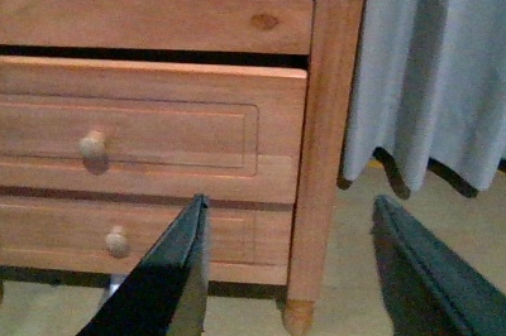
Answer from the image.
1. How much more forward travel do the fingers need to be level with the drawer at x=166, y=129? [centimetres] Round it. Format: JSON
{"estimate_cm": 32}
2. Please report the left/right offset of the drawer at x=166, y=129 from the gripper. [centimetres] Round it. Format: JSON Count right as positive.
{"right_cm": -8}
